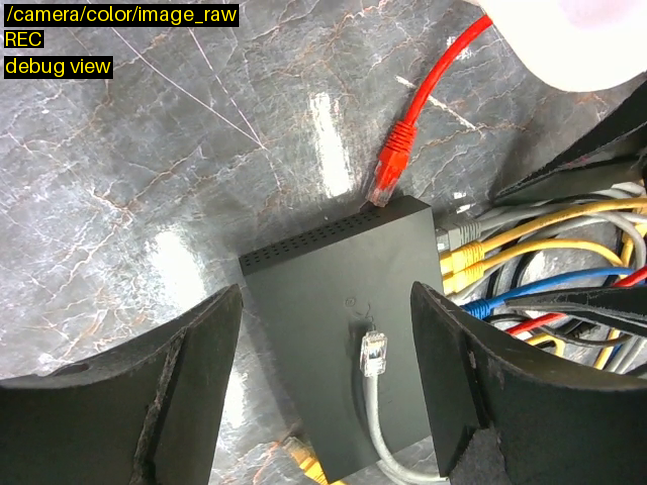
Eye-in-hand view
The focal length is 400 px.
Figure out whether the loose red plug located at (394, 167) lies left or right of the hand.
Right
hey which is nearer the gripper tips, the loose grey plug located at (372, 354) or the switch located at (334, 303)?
The switch
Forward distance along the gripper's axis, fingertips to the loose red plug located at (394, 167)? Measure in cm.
8.1 cm
